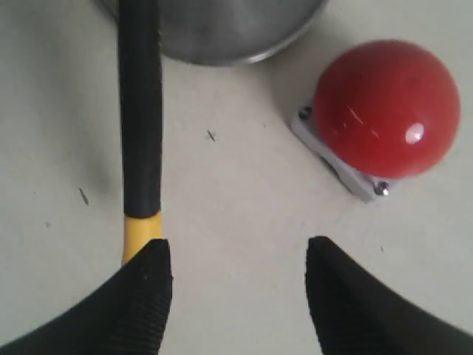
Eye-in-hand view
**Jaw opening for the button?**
3.4 inches

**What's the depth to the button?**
8.3 inches

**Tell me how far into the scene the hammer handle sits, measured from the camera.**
7.1 inches

